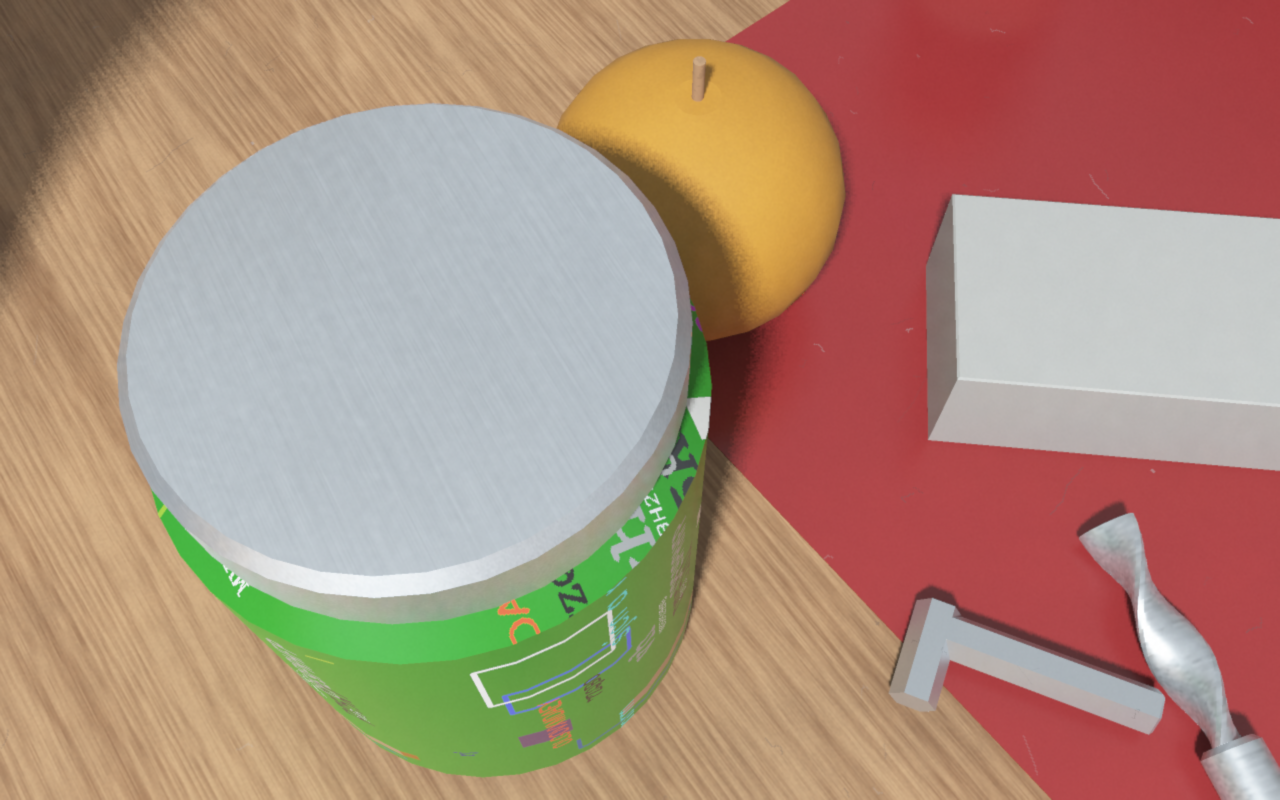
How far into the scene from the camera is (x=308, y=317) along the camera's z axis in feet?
0.517

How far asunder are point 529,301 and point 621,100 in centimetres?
9.7

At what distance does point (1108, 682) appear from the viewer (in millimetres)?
236

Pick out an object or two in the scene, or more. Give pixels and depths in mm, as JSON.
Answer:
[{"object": "hex key", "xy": [1014, 665], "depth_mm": 238}]

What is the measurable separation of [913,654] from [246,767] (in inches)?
5.47

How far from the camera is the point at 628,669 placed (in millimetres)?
204

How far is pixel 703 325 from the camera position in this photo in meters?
0.253

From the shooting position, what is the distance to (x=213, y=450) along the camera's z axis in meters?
0.148

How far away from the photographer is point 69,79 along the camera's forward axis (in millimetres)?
326

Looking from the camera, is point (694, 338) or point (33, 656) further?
point (33, 656)

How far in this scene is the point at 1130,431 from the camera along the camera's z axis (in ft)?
0.843

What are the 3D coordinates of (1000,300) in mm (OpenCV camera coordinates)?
(78, -22, 253)

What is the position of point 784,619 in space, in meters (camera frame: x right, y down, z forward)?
(0.031, 0.048, 0.252)

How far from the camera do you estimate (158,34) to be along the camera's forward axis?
334mm

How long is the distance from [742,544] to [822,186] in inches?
3.16

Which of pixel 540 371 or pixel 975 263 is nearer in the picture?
pixel 540 371

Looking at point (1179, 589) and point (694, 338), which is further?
point (1179, 589)

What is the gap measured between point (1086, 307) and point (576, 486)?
153 mm
